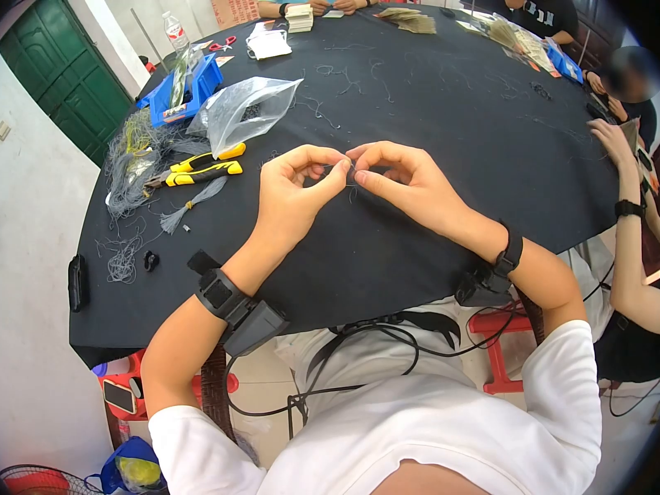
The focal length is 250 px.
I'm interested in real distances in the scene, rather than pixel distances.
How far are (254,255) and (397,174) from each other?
0.18m

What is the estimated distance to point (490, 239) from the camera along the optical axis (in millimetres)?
210

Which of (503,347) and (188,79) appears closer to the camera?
(188,79)

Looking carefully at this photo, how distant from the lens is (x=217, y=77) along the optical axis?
0.43 meters

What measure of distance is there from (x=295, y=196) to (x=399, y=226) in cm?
13.0

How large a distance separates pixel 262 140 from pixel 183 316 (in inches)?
11.36

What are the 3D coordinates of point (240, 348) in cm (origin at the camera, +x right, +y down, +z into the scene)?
(-8.6, 9.9, 22.0)

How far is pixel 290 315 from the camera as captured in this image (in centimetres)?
26.5

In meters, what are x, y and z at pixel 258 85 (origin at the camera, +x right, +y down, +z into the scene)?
(-0.095, -0.224, 0.286)

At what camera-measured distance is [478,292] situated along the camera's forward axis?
21.2cm

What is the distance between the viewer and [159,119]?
38.3cm

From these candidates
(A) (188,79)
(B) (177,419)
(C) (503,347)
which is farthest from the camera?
(C) (503,347)

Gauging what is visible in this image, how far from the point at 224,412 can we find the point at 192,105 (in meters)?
0.53

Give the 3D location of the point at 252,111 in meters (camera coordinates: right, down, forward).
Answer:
(-0.135, -0.245, 0.389)

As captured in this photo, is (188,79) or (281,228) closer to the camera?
(281,228)

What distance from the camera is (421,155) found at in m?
0.21

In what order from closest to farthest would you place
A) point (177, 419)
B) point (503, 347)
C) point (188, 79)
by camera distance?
point (177, 419), point (188, 79), point (503, 347)

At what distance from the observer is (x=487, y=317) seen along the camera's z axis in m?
0.86

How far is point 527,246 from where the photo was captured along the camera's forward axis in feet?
0.67

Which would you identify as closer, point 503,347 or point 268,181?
point 268,181

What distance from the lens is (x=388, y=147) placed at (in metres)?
0.22

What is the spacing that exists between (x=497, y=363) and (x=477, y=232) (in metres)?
0.86

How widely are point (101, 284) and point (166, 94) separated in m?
0.42
